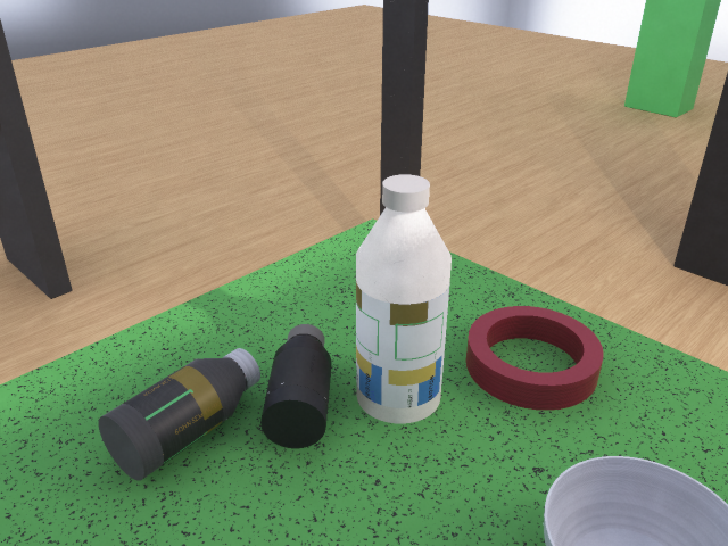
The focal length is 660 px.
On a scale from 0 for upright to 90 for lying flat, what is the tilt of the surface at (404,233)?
29°

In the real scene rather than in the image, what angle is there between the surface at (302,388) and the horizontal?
15°

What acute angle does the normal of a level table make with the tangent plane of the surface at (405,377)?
0°

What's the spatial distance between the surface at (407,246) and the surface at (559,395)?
17 centimeters

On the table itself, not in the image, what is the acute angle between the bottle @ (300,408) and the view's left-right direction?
89°

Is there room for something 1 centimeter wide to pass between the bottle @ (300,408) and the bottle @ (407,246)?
yes

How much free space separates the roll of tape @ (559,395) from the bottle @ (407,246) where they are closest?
3 centimeters

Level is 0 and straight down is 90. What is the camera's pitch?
31°

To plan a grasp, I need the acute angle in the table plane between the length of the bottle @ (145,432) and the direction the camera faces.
39°

